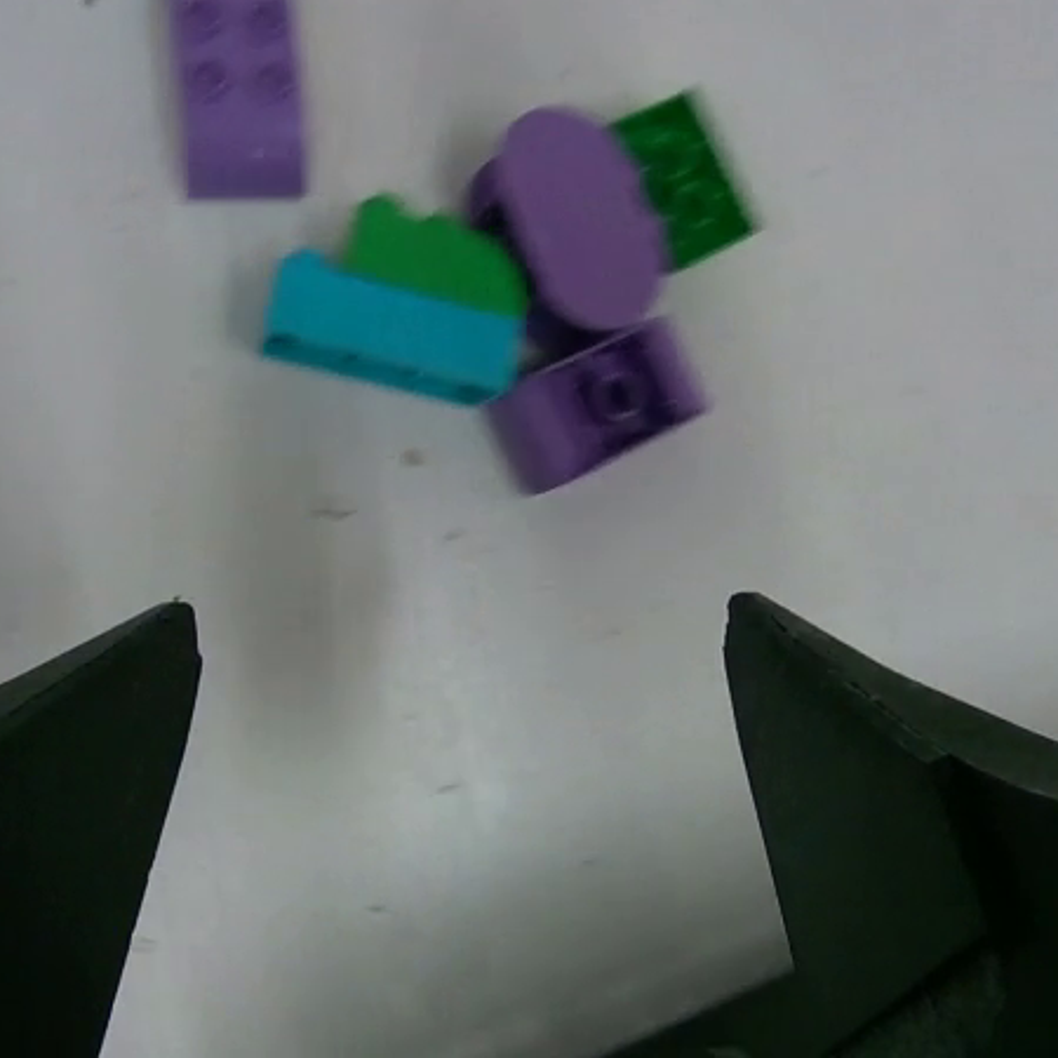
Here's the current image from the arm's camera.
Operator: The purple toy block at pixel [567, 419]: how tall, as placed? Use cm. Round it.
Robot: 2 centimeters.
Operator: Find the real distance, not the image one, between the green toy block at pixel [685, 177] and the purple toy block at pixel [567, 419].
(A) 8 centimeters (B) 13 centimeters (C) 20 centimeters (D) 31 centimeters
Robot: A
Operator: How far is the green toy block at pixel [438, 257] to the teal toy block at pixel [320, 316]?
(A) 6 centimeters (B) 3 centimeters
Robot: B
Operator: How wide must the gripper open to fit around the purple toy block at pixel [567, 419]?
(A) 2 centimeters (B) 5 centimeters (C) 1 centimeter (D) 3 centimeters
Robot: D
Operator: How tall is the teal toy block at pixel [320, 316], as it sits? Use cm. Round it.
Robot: 3 centimeters.
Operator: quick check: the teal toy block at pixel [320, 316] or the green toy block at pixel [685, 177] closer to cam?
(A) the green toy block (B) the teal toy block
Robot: B
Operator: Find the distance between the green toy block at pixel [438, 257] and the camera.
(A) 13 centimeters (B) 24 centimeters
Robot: B
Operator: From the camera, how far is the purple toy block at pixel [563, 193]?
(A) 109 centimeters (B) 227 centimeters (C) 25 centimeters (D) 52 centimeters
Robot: C
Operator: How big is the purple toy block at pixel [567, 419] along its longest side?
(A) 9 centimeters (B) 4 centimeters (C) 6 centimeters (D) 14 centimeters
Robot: C
